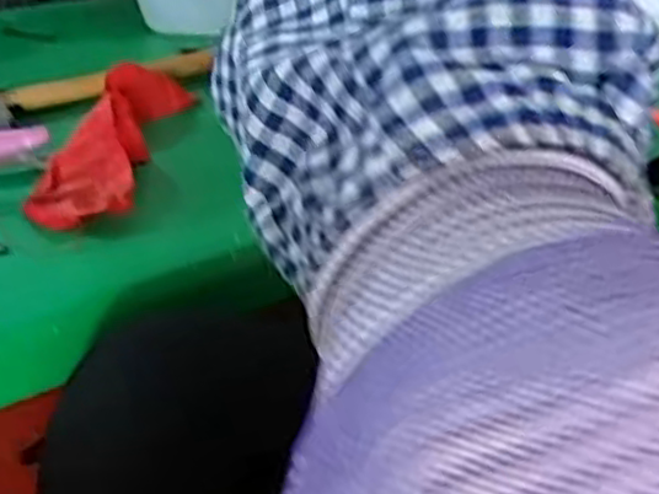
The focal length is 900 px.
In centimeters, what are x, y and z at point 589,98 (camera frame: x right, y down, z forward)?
(4.8, -2.8, 17.0)

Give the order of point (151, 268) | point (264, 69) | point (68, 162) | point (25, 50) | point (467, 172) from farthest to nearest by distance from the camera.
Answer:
point (25, 50), point (68, 162), point (151, 268), point (264, 69), point (467, 172)

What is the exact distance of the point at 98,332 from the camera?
1.385 ft

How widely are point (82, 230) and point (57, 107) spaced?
190 mm

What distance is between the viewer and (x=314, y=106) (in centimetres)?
19.6

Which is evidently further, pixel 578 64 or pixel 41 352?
pixel 41 352

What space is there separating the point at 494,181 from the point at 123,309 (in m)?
0.299

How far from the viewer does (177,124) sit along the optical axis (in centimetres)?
62.2

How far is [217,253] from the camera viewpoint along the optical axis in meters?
0.475

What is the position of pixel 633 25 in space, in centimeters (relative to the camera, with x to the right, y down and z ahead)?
(5.7, -4.2, 17.2)

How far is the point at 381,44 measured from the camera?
0.174m

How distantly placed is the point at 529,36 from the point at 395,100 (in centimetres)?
3.0

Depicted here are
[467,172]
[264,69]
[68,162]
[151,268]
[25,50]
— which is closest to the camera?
[467,172]

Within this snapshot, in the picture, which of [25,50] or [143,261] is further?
[25,50]

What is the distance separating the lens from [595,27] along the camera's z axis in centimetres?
17.3

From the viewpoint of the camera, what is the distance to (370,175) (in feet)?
0.549

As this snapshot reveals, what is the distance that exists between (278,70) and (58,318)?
0.851ft

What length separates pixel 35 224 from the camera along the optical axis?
488mm

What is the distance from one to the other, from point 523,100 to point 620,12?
0.027 meters

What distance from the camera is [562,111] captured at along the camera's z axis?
164 mm

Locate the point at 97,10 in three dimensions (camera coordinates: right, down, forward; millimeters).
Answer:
(-224, -229, 868)

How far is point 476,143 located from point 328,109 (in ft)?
0.138

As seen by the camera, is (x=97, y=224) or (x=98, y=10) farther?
(x=98, y=10)
